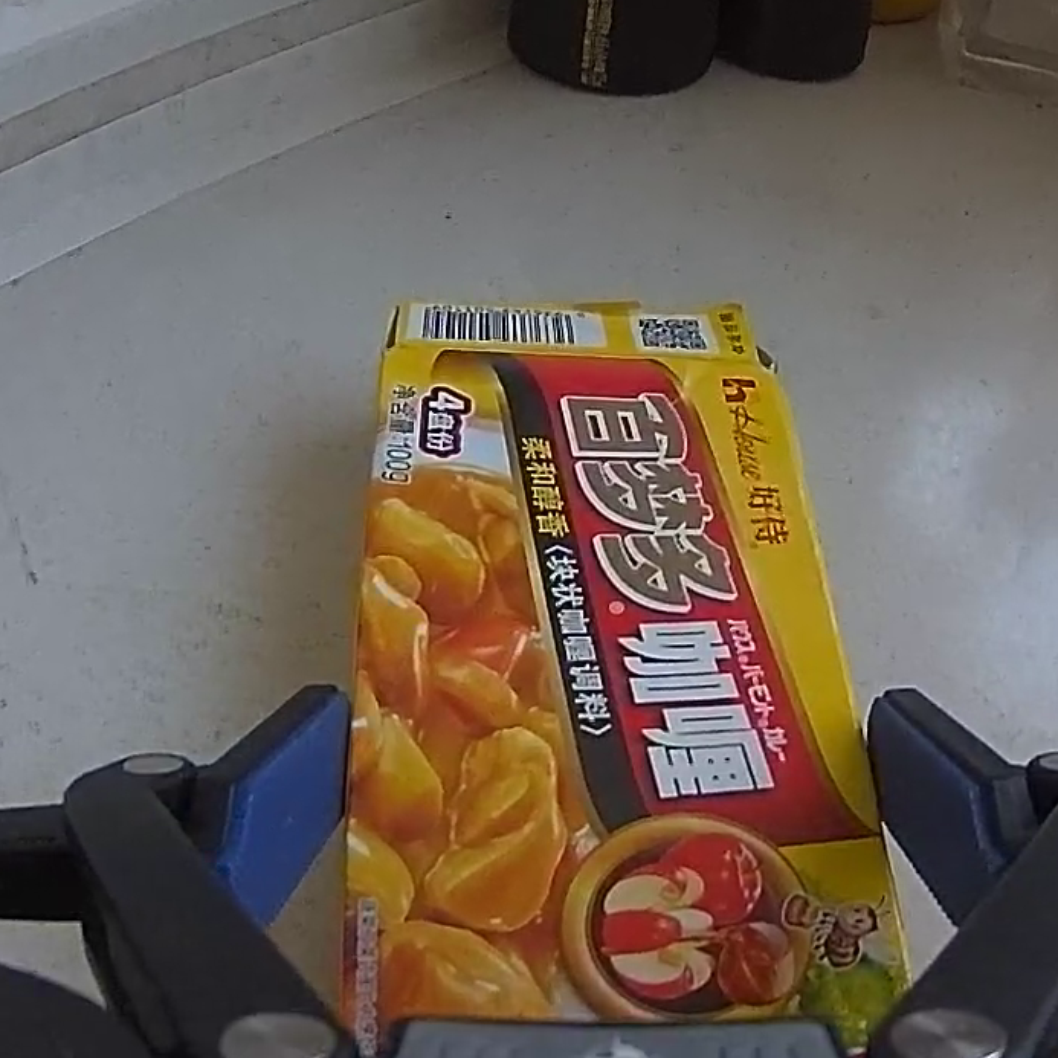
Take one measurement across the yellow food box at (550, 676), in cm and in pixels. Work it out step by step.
Actual size ≈ 7.4 cm
Edges: (355, 679), (847, 672)
Apparent size = sqrt((847 - 355)^2 + (679 - 672)^2) = 492 px
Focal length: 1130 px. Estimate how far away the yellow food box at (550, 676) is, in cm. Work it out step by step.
Depth = focal length * actual size / apparent size = 1130 * 7.4 / 492 = 17.0 cm
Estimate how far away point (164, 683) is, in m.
0.182
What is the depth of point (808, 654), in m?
0.168
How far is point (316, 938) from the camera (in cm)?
15.3
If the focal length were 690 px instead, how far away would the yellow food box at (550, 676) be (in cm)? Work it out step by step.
Depth = focal length * actual size / apparent size = 690 * 7.4 / 492 = 10.4 cm
